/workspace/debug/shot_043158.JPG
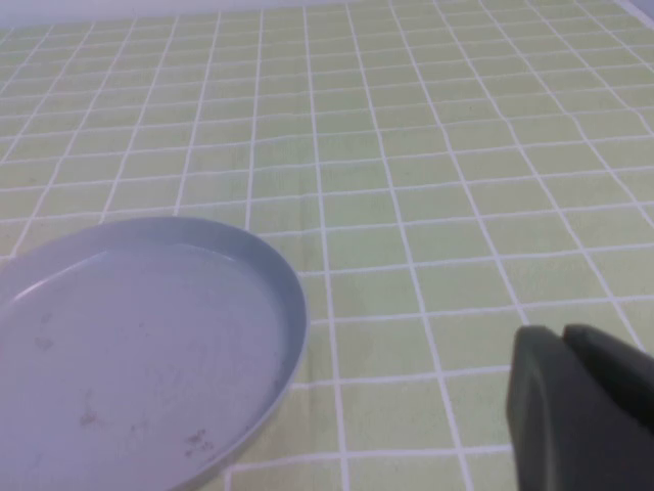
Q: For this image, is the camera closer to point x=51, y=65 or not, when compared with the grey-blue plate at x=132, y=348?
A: no
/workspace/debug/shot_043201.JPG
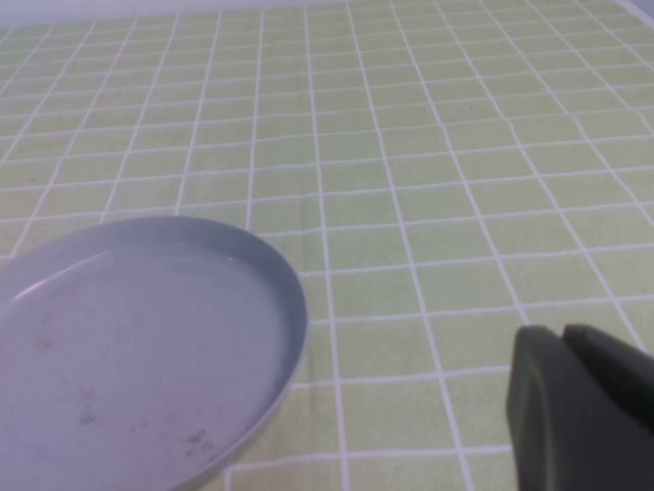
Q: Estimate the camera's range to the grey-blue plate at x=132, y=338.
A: 33.3 centimetres
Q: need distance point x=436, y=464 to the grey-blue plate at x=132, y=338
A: 17.0 centimetres
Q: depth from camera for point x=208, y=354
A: 32.2 centimetres
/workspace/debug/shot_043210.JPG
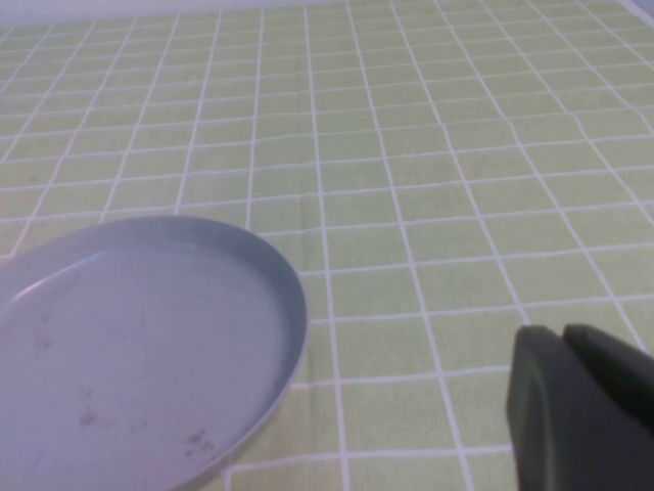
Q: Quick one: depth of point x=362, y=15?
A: 69.1 centimetres
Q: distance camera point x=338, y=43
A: 63.8 centimetres
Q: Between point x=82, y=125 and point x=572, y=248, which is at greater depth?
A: point x=82, y=125
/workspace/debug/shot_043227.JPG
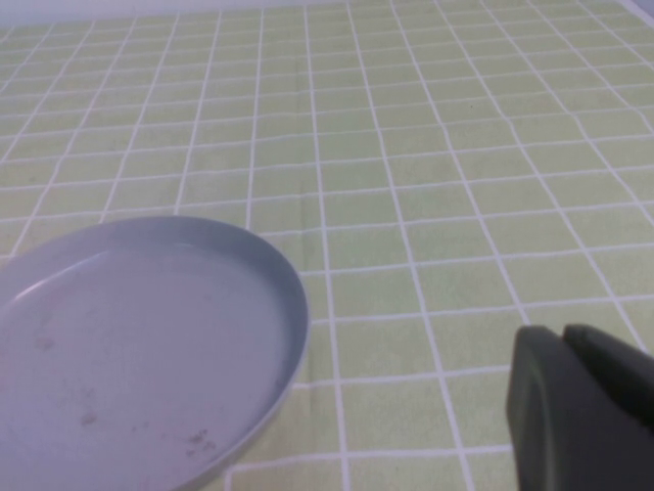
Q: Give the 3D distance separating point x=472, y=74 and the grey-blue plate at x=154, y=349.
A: 39.0 centimetres
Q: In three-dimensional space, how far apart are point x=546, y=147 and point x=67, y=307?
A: 34.8 centimetres
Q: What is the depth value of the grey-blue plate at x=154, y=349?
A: 32.6 centimetres
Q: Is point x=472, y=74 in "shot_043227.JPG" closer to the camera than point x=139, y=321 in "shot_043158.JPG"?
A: no
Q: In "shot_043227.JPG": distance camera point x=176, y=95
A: 57.0 centimetres
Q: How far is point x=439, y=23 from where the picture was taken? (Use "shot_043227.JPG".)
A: 66.2 centimetres
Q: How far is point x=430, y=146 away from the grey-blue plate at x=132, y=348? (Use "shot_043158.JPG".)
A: 27.1 centimetres
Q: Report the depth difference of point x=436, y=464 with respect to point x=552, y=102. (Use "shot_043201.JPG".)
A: -24.4 centimetres
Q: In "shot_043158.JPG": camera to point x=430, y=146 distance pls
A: 47.7 centimetres
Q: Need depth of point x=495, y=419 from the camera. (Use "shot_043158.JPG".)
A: 29.1 centimetres
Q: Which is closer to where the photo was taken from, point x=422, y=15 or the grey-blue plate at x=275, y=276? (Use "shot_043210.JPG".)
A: the grey-blue plate at x=275, y=276
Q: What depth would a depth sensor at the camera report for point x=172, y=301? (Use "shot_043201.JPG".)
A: 35.2 centimetres
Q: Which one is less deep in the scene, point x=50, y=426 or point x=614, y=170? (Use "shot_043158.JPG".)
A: point x=50, y=426
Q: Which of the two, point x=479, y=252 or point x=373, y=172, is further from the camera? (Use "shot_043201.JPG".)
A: point x=373, y=172
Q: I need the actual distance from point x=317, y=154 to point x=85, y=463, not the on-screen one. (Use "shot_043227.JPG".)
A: 28.0 centimetres
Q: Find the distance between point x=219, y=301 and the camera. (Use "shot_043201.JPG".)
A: 35.1 centimetres
